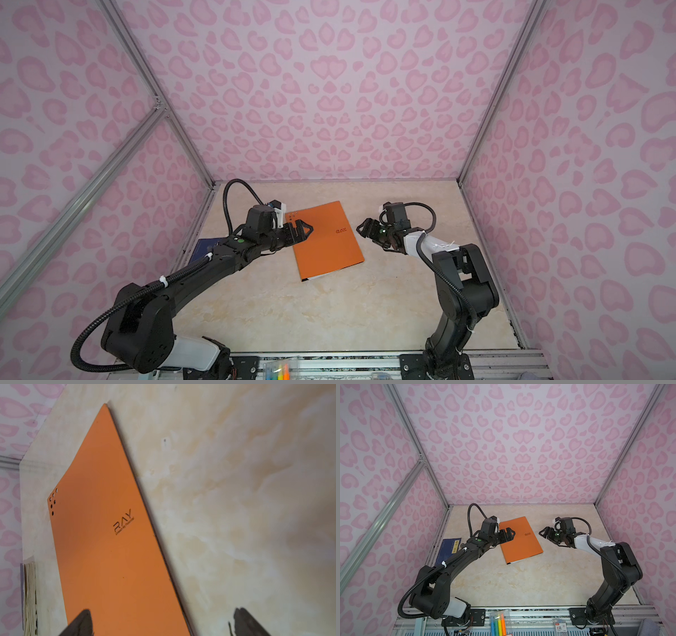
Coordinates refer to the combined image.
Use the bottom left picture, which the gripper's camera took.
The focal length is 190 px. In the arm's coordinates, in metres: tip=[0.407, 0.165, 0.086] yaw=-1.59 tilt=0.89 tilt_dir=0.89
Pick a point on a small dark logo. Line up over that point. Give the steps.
Small dark logo: at (123, 521)
Where the gripper would land: (225, 582)
Offset right in the picture ≈ -0.124 m
Offset up in the picture ≈ 0.044 m
Picture right, in the arm's axes = (cos(yaw), sin(yaw)) = (cos(-1.59), sin(-1.59)) = (-0.019, -1.000)
Picture up, in the arm's axes = (-sin(yaw), cos(yaw)) = (1.000, -0.019)
Move = offset right · picture right + offset up · picture up = -0.124 · (-0.019, -1.000) + 0.044 · (1.000, -0.019) = (0.046, 0.123) m
Target = tip + move = (0.407, 0.165) + (0.046, 0.123) = (0.453, 0.288) m
Distance to move = √(0.046² + 0.123²) = 0.131 m
Lined up before moving (within 0.02 m)? 0.131 ≥ 0.02, so no
